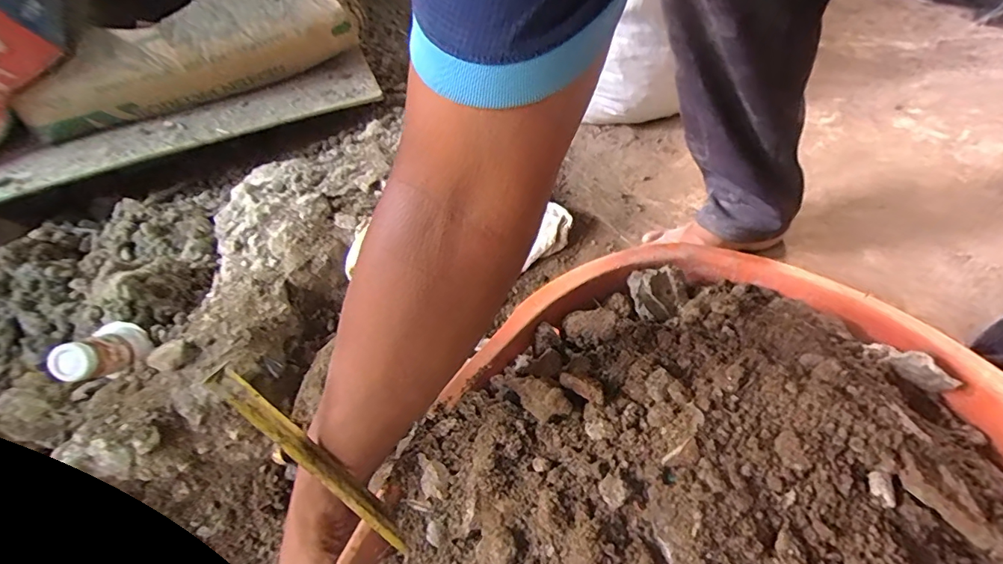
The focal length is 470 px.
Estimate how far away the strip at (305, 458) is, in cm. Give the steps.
Opposite edges: (213, 372), (402, 536)
True size ≈ 16.6 cm
Size in pixels = √((402 - 213)² + (536 - 372)²) = 250 px
Distance from the camera = focal length × true size / size in pixels = 470 × 16.6 / 250 = 31.2 cm
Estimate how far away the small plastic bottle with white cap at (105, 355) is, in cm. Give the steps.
Opposite edges: (50, 375), (147, 333)
True size ≈ 12.1 cm
Size in pixels = √((147 - 50)² + (375 - 333)²) = 106 px
Distance from the camera = focal length × true size / size in pixels = 470 × 12.1 / 106 = 53.7 cm
